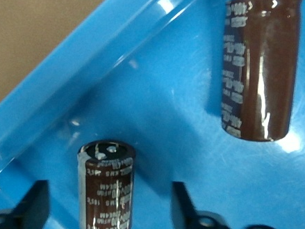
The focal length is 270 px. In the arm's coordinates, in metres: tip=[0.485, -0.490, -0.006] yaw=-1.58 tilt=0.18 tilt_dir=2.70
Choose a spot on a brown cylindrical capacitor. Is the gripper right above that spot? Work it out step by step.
Brown cylindrical capacitor: pixel (106, 190)
Spot straight below the gripper: (109, 201)
Offset right in the picture ≈ 0.004 m
Offset up in the picture ≈ 0.027 m
Picture right, in the arm's axes = (cos(yaw), sin(yaw)) = (cos(-1.58), sin(-1.58)) = (-0.009, -1.000)
Picture up, in the arm's axes = (-sin(yaw), cos(yaw)) = (1.000, -0.009)
Move = offset right × picture right + offset up × picture up = 0.004 × (-0.009, -1.000) + 0.027 × (1.000, -0.009) = (0.027, -0.004) m
New position = tip + move = (0.485, -0.490) + (0.027, -0.004) = (0.512, -0.494) m
Length of the move = √(0.027² + (-0.004)²) = 0.027 m
Lined up (within 0.02 m)? 0.027 ≥ 0.02, so no
